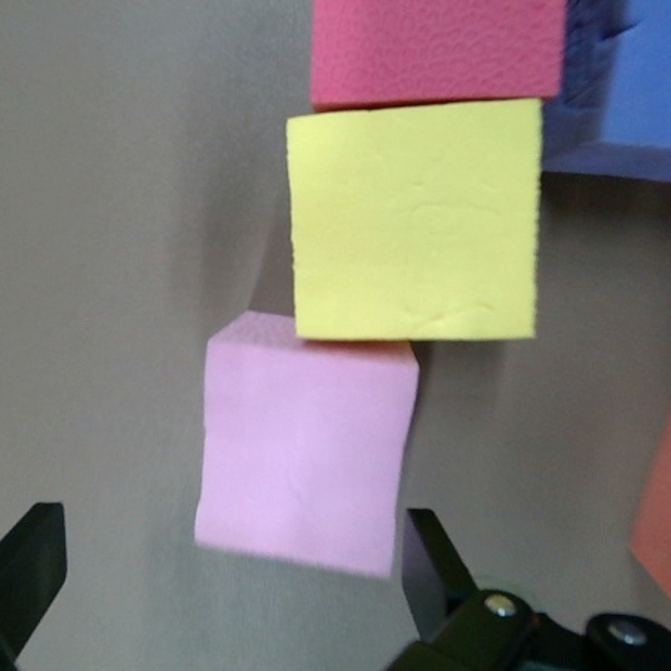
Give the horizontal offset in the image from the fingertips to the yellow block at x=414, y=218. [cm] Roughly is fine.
Right: 5 cm

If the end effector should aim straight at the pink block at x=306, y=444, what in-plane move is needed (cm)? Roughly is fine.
Right: 2 cm, up: 3 cm

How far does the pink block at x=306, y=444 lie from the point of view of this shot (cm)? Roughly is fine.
Roughly 16 cm

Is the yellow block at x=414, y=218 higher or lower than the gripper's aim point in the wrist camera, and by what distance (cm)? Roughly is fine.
Up: 9 cm

